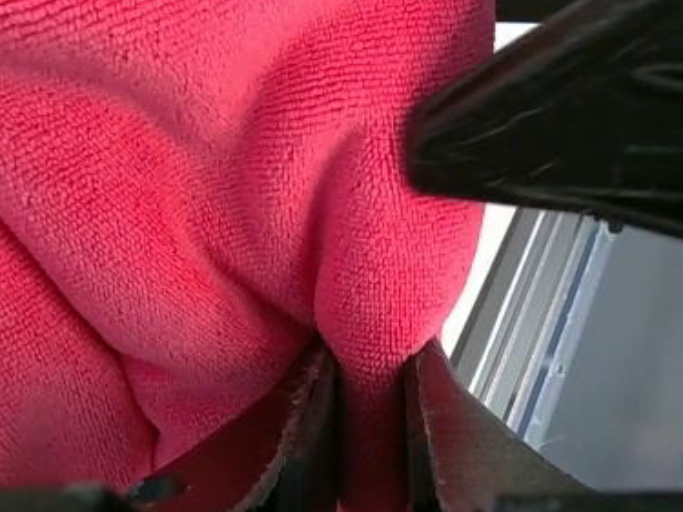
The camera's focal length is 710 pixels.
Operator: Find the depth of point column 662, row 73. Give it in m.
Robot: 0.087
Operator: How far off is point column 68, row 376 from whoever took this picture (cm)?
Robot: 13.4
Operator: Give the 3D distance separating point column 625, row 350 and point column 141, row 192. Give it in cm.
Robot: 41.1
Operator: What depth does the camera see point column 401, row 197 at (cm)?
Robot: 11.3
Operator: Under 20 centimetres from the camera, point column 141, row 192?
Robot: Yes.
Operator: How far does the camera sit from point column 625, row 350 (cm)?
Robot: 45.6
